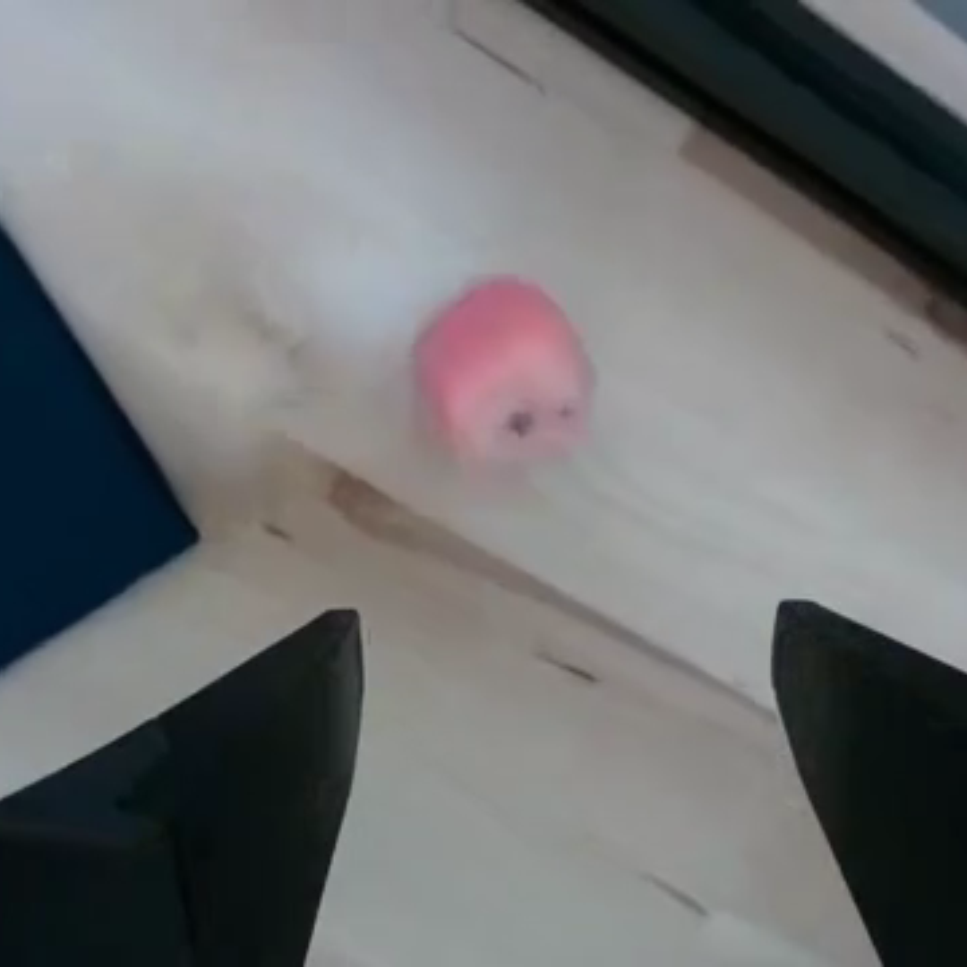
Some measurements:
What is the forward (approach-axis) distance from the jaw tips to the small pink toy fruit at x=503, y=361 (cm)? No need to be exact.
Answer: 5
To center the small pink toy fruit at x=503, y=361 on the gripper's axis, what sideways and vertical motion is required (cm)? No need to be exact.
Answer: left by 1, up by 3
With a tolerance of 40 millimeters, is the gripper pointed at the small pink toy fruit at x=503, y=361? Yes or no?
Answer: yes
